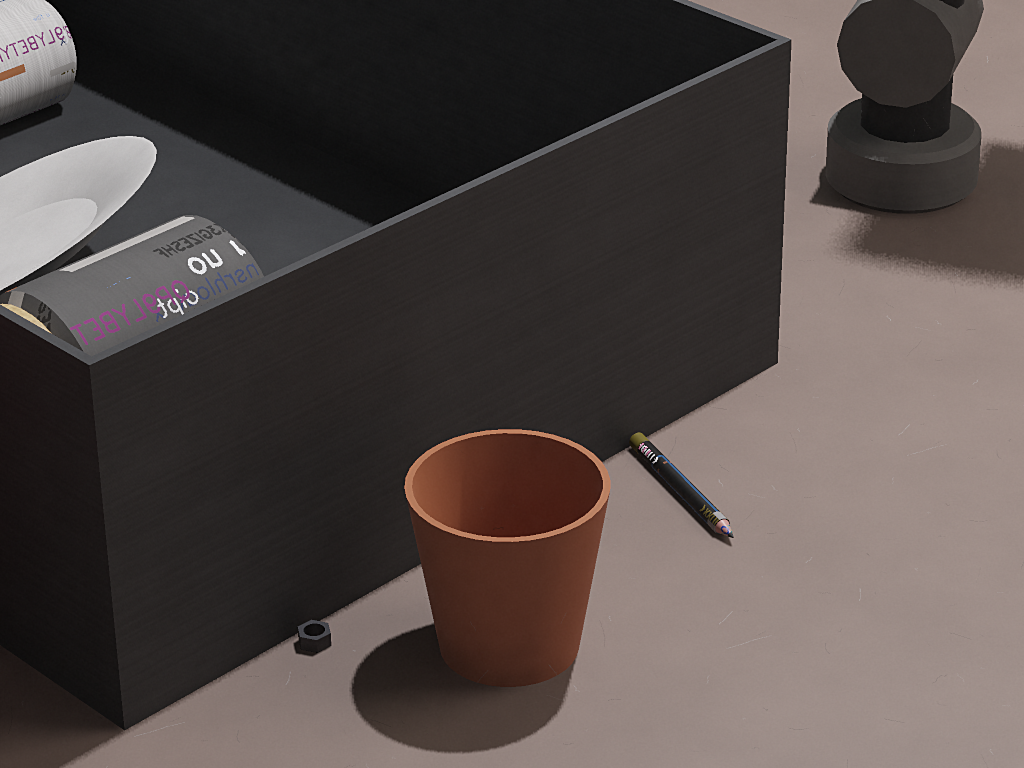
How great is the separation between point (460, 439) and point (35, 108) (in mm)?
518

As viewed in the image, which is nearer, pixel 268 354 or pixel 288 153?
pixel 268 354

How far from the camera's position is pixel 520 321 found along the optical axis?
1273mm

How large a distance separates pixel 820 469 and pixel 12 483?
1.242 ft

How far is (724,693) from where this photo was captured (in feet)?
3.950

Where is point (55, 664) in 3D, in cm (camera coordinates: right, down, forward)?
(-18.6, 11.4, 120.8)

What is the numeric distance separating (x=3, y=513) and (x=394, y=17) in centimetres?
44.1

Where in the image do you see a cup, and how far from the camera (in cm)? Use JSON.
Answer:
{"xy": [508, 583], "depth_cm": 117.1}

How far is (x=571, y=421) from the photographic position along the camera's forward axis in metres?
1.326

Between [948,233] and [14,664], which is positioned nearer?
[14,664]

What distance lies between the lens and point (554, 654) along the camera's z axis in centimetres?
120.5

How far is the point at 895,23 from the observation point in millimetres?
1507

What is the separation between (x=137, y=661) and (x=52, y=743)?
47 millimetres

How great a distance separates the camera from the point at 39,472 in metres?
1.157

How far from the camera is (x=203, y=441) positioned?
115.8 centimetres

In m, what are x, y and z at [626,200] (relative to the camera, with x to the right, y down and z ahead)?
(0.050, -0.080, 1.296)

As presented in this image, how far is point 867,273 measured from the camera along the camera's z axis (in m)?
1.503

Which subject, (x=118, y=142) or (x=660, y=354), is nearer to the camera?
(x=660, y=354)
